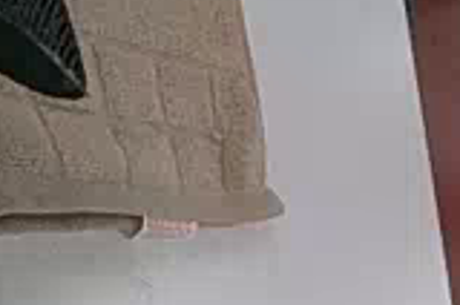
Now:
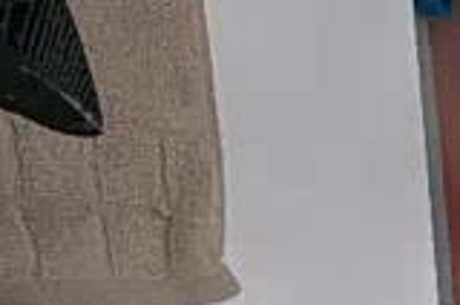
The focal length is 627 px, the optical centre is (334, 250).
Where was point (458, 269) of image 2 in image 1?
hidden
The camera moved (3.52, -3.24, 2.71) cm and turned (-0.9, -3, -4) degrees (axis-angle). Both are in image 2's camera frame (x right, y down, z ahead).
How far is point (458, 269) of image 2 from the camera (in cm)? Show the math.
Same point in image 1: hidden, so can't triangulate
Estimated depth ≈ 222.7 cm
